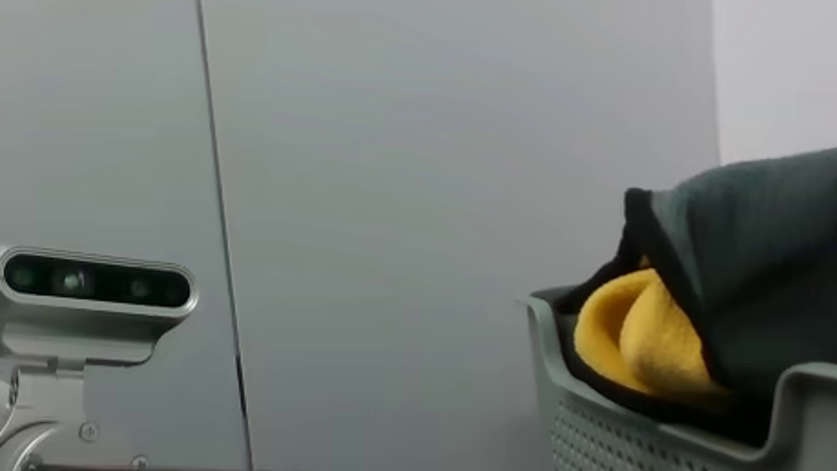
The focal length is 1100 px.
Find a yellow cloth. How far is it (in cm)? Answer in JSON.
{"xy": [637, 338], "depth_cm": 40.8}
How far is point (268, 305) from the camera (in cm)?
83.3
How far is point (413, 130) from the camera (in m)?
0.84
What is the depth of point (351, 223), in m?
0.84
